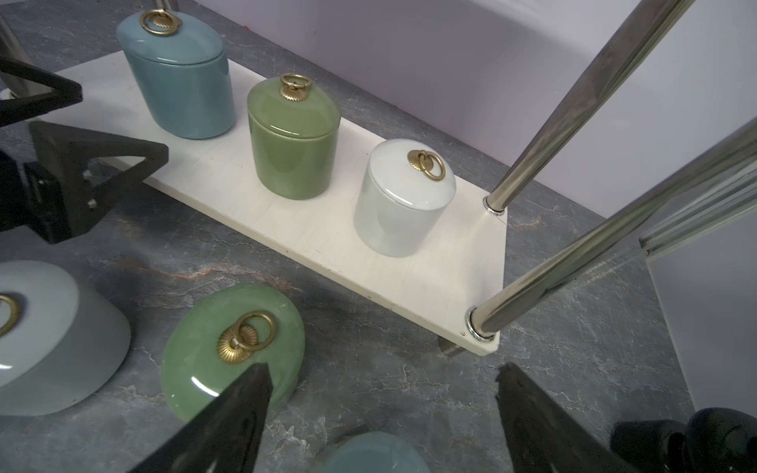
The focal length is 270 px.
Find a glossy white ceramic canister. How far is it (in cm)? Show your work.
Pixel: (400, 220)
Endpoints: (365, 243), (431, 148)
Apparent span = sqrt((431 - 365)**2 + (243 - 148)**2) = 116 px
True span ~ 9.7 cm
Depth = focal length * true span / apparent span = 270 * 9.7 / 116 = 22.6 cm
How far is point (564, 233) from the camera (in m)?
0.466
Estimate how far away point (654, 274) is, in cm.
48.2
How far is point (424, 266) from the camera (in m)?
0.264
